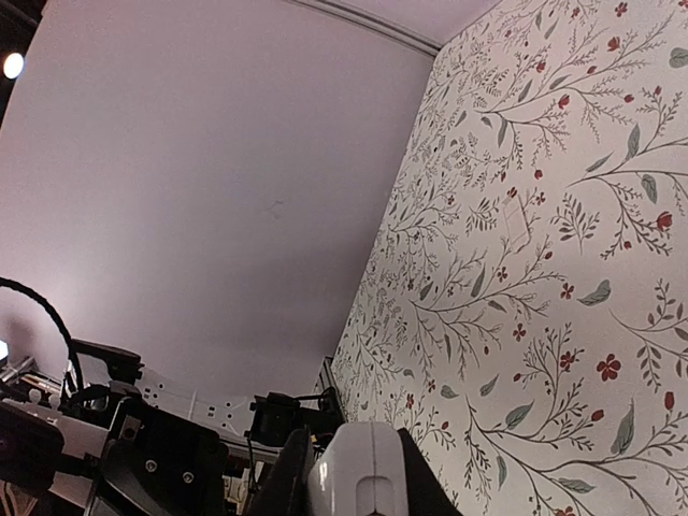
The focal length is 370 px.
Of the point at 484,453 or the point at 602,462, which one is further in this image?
the point at 484,453

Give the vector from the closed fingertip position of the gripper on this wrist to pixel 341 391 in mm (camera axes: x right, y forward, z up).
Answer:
(-9, 535, -189)

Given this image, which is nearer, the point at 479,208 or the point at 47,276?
the point at 479,208

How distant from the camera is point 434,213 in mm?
488

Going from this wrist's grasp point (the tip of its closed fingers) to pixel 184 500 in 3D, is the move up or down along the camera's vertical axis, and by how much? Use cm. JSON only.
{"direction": "down", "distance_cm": 7.2}

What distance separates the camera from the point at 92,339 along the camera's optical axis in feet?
2.301

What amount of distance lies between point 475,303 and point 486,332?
0.124 feet

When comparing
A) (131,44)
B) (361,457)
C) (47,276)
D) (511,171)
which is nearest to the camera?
(361,457)

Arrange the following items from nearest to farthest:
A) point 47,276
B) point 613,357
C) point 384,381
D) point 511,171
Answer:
point 613,357 < point 511,171 < point 384,381 < point 47,276

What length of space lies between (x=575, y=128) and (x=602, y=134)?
1.39 inches

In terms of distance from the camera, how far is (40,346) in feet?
2.219

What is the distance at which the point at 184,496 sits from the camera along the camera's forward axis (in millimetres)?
148

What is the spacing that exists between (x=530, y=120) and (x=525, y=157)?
43 mm

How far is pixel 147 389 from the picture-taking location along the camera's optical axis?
47.9cm

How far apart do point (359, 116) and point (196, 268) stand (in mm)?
462

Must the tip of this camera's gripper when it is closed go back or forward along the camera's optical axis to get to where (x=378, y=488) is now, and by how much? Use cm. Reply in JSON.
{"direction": "back", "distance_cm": 3.4}

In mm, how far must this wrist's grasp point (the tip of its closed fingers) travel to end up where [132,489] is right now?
117

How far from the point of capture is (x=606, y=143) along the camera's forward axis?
0.216 meters

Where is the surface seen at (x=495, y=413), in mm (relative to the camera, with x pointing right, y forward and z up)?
(119, 257, -125)

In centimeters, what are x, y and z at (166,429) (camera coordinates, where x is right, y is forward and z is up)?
(-10.3, 17.7, -9.9)

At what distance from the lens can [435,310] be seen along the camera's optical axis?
407mm

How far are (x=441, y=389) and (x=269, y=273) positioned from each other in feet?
1.604

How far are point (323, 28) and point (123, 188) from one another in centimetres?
54.0

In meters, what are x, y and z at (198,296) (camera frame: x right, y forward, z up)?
(-0.312, 0.732, -0.083)

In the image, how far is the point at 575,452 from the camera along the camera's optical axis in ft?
0.564

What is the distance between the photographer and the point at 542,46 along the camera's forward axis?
318mm
